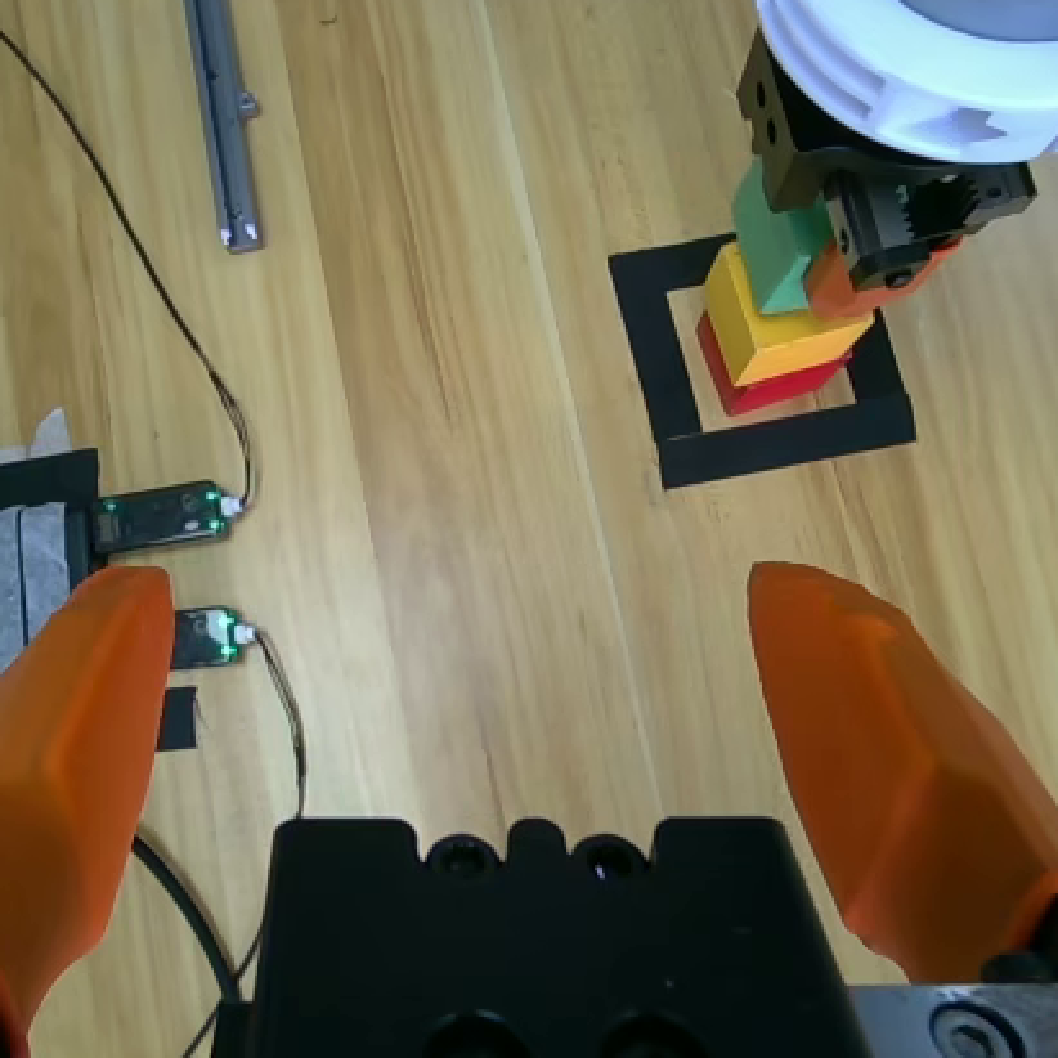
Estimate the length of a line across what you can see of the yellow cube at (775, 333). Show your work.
Real span: about 5.0 cm
Edges: (707, 299), (831, 362)
Apparent span = sqrt((831 - 707)^2 + (362 - 299)^2) = 139 px
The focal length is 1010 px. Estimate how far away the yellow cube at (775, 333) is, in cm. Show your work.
Distance from the camera = focal length * real span / apparent span = 1010 * 5.0 / 139 = 36.3 cm
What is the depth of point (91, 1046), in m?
0.393
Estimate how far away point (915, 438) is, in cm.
39.9
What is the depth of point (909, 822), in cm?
10.5
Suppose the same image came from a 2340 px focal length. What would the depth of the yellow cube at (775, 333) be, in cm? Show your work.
Distance from the camera = focal length * real span / apparent span = 2340 * 5.0 / 139 = 84.2 cm
